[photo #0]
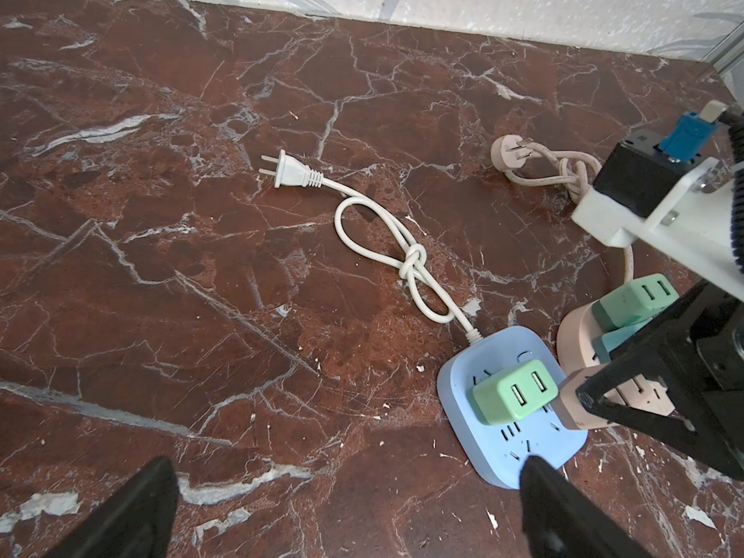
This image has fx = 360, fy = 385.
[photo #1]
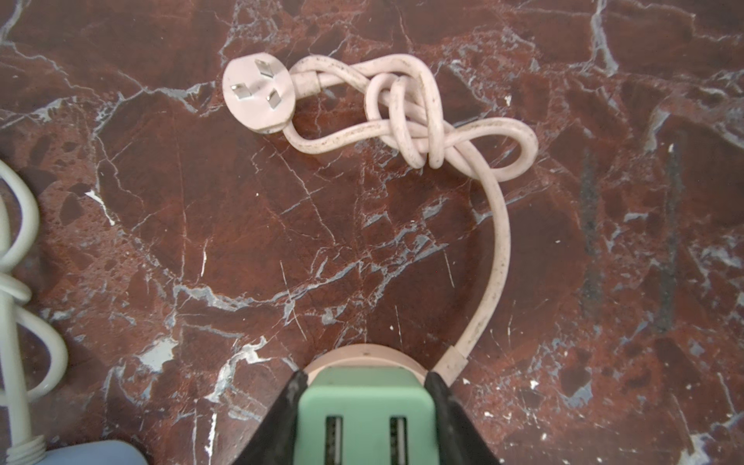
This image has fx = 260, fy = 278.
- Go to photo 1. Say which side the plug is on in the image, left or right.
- left
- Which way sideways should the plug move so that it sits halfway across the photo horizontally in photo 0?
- left
